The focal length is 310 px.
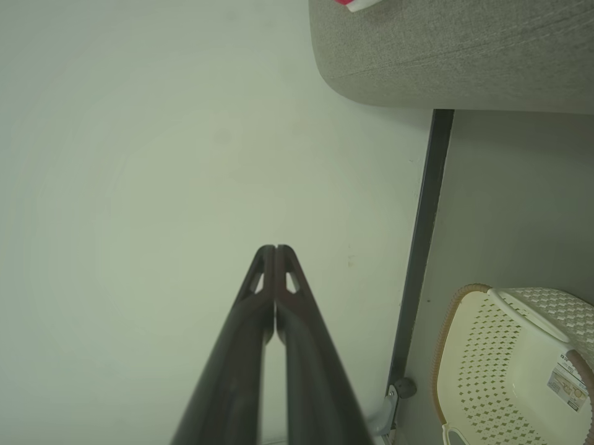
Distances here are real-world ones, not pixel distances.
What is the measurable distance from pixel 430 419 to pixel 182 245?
81.0cm

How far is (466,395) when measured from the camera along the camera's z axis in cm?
53.7

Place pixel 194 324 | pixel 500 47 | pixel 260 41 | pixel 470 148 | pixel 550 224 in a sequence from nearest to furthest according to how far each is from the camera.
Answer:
pixel 500 47 → pixel 550 224 → pixel 260 41 → pixel 470 148 → pixel 194 324

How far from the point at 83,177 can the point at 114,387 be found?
21.57 inches

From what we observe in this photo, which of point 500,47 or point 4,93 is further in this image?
point 4,93

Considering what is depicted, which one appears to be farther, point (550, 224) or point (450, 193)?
point (450, 193)

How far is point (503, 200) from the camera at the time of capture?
1.803ft

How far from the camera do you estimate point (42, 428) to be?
0.738 m

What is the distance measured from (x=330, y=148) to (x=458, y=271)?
390mm

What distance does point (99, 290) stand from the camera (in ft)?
2.097

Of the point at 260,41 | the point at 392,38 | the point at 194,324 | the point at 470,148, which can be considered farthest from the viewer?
the point at 194,324

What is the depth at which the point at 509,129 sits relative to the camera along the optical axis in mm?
527

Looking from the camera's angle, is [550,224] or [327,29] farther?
[550,224]

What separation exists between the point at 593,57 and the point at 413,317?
2.655ft

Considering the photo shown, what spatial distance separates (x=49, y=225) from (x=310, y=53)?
583 millimetres

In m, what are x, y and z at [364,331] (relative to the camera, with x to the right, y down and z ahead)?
(0.190, 0.308, 0.845)

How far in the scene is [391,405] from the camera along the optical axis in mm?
905

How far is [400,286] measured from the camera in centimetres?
80.6

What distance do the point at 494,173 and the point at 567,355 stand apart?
0.356 meters

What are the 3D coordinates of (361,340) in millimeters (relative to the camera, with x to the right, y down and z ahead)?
(182, 336, 853)

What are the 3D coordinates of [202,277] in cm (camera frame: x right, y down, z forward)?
(-21.5, 12.6, 68.2)

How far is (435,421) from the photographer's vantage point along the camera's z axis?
30.93 inches

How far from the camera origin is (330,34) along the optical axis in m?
0.371
